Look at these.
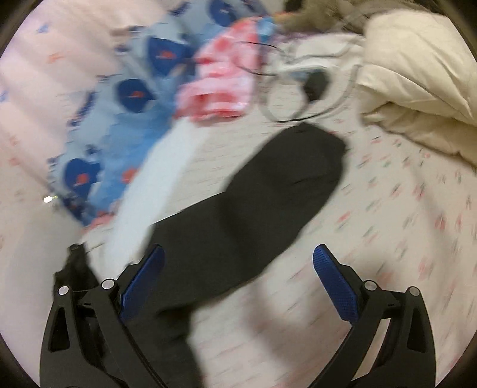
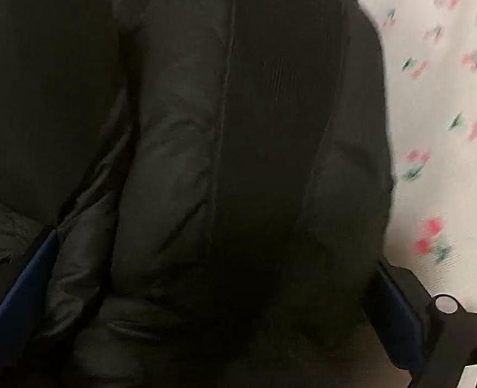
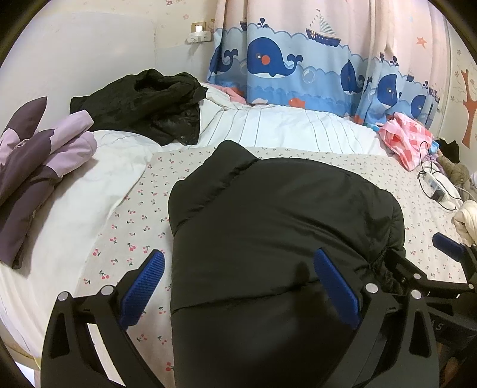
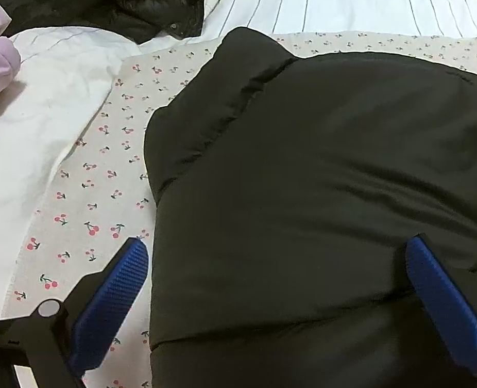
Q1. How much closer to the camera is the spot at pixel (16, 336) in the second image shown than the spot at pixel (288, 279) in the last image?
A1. 4.9 cm

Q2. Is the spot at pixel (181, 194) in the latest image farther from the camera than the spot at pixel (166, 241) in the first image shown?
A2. Nope

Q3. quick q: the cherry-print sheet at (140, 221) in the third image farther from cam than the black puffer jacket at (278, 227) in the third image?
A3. Yep

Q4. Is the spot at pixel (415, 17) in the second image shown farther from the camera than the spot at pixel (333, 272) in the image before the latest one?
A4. Yep

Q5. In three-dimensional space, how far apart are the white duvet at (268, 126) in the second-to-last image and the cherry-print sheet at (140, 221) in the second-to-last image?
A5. Around 59.0 cm

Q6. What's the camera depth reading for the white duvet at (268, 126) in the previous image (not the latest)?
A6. Around 68.8 cm

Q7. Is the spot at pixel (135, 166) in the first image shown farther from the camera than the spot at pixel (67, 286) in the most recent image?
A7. Yep

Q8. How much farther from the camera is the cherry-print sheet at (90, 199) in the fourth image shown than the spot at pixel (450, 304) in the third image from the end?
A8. 24.4 cm

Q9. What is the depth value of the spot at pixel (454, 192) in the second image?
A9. Around 17.4 cm

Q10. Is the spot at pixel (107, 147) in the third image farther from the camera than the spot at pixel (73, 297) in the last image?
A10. Yep

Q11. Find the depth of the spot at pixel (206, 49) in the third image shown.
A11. Around 80.3 cm

